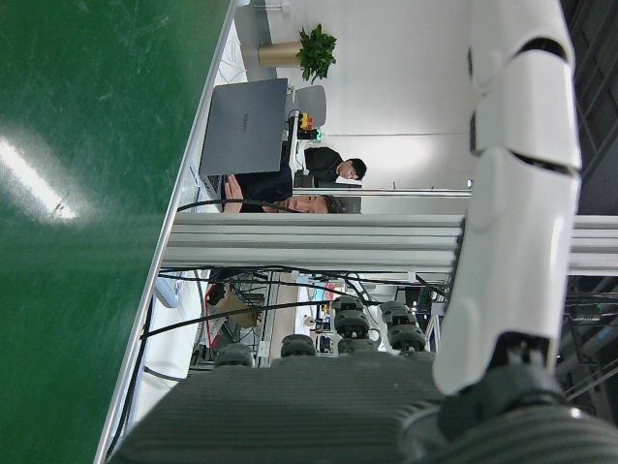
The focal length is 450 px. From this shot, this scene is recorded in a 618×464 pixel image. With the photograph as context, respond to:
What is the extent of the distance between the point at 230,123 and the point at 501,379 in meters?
1.21

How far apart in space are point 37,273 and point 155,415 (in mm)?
97

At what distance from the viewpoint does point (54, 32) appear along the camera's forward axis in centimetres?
22.9

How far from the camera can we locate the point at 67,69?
23.9 centimetres

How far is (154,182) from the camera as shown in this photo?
0.34 metres

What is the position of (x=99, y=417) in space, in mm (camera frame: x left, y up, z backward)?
(126, -111, -269)

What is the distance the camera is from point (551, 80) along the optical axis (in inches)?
6.96

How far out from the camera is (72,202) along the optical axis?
243 mm

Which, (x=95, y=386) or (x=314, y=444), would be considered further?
(x=95, y=386)

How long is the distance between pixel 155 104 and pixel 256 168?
0.83 m

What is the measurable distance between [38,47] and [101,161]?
0.07 metres

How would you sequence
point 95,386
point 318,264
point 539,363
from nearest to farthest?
point 539,363 → point 95,386 → point 318,264

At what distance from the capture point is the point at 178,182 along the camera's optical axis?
1.292 ft

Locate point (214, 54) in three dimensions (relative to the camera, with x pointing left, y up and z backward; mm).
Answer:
(103, 193, -491)

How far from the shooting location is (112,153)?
11.15 inches

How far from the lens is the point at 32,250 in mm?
213

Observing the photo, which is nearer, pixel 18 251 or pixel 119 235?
pixel 18 251

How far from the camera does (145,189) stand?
329 millimetres

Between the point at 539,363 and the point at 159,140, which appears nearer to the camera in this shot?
the point at 539,363

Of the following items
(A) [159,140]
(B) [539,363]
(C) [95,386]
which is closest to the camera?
(B) [539,363]

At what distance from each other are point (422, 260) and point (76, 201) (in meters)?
0.35

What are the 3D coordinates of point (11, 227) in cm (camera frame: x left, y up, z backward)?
(13.3, 0.2, -20.0)

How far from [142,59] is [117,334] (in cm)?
19.3
